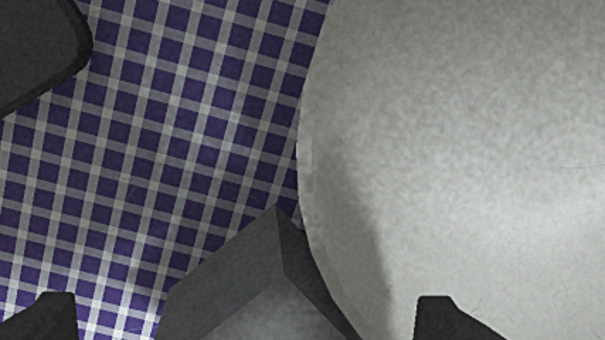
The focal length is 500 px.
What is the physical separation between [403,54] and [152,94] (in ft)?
0.22

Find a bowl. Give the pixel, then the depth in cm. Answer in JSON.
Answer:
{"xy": [520, 143], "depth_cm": 14.4}

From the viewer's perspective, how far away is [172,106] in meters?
0.14

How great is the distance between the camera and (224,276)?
0.417 ft

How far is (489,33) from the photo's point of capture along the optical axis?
134mm

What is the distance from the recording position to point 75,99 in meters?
0.13

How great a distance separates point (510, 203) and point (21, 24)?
138mm

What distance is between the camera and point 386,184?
13.7cm

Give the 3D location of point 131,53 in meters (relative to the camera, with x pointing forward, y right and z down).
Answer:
(0.130, -0.046, -0.031)

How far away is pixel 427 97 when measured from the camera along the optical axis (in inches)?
5.40

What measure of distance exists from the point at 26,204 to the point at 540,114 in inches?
5.72

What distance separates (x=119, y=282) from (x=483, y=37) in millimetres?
123

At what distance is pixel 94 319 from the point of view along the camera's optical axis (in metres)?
0.15

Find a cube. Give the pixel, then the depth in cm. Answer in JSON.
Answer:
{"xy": [264, 339], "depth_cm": 10.9}

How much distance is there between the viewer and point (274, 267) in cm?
11.2

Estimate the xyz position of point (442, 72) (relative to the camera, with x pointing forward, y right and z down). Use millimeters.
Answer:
(136, 36, -25)
